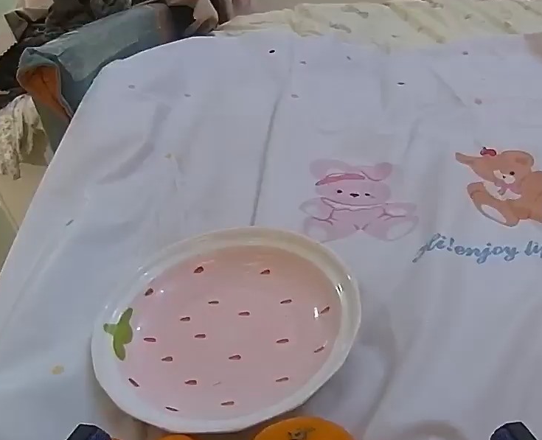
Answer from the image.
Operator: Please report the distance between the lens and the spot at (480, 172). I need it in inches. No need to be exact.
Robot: 17 in.
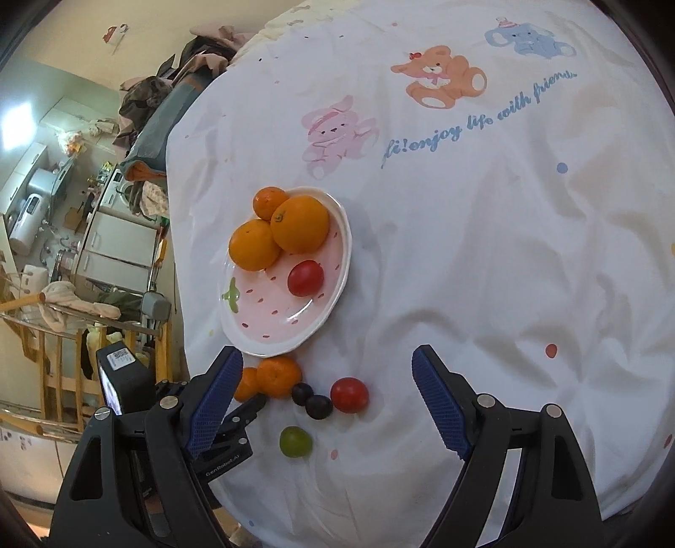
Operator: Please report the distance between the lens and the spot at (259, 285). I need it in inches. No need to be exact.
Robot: 13 in.
